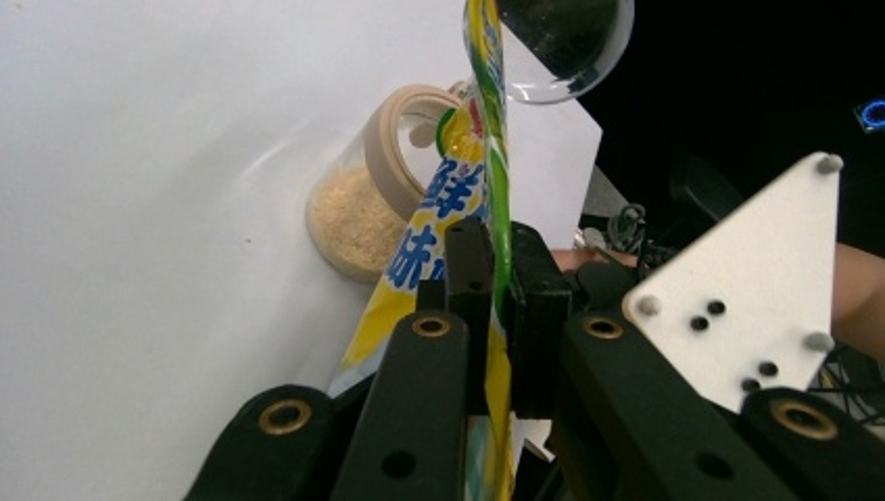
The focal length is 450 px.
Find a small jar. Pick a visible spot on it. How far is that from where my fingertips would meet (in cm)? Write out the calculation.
Where the fingertips would meet: at (482, 258), depth ≈ 11.2 cm
Small jar: at (366, 193), depth ≈ 21.7 cm
Ahead = object depth - fingertip depth = 21.7 - 11.2 = 10.5 cm
Right of the fingertips ≈ -4.6 cm
Down from the fingertips ≈ -3.0 cm
Straight-line distance = √(ahead² + right² + down²) = √(10.5² + (-4.6)² + (-3.0)²) = 11.8 cm
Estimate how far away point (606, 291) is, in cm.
18.0
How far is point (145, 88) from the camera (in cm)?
24.2
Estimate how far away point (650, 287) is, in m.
0.12
